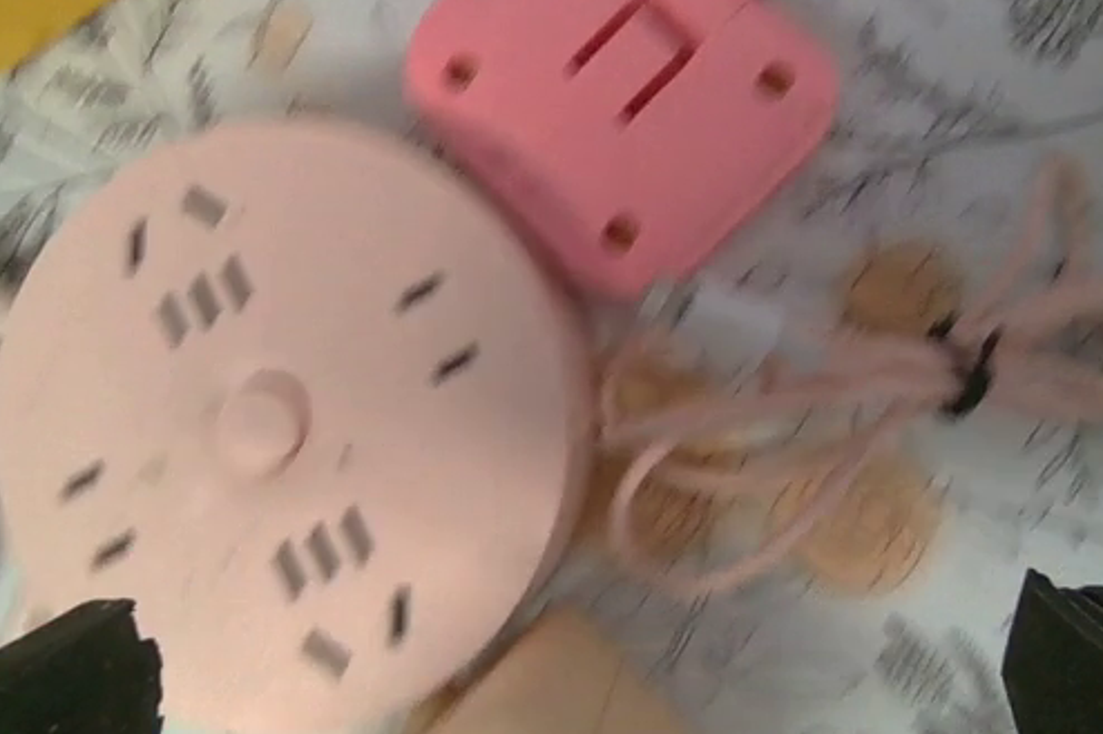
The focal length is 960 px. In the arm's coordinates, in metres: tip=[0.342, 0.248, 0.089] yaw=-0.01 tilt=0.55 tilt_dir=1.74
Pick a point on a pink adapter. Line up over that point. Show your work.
Pink adapter: at (624, 90)
Where the gripper would land: (659, 540)
Offset right in the image ≈ -0.003 m
Offset up in the image ≈ 0.077 m
Image right, in the arm's axes = (cos(yaw), sin(yaw)) = (cos(-0.01), sin(-0.01)) = (1.000, -0.010)
Image up, in the arm's axes = (-sin(yaw), cos(yaw)) = (0.010, 1.000)
Move = offset right × image right + offset up × image up = -0.003 × (1.000, -0.010) + 0.077 × (0.010, 1.000) = (-0.002, 0.077) m
Goal = tip + move = (0.342, 0.248) + (-0.002, 0.077) = (0.340, 0.325) m
Distance to move = √((-0.002)² + 0.077²) = 0.077 m
Lined up already (within 0.02 m)? 0.077 ≥ 0.02, so no
